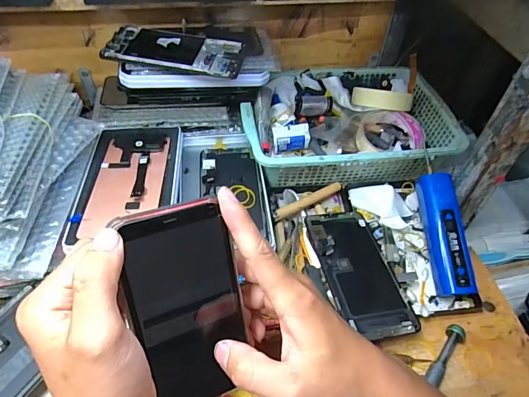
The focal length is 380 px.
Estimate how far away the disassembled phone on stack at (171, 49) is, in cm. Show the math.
Opposite edges: (108, 41), (243, 61)
Actual size parallel to the image plane ≈ 15.7 cm
Apparent size = sqrt((243 - 108)^2 + (61 - 41)^2) = 136 px
Distance = focal length * actual size / apparent size = 380 * 15.7 / 136 = 43.9 cm
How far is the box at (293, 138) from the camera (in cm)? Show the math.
Opposite edges: (273, 140), (310, 135)
Actual size parallel to the image plane ≈ 5.0 cm
Apparent size = sqrt((310 - 273)^2 + (140 - 135)^2) = 37 px
Distance = focal length * actual size / apparent size = 380 * 5.0 / 37 = 51.4 cm
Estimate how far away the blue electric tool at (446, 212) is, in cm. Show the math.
Opposite edges: (425, 146), (455, 295)
Actual size parallel to the image plane ≈ 16.7 cm
Apparent size = sqrt((455 - 425)^2 + (295 - 146)^2) = 152 px
Distance = focal length * actual size / apparent size = 380 * 16.7 / 152 = 41.8 cm
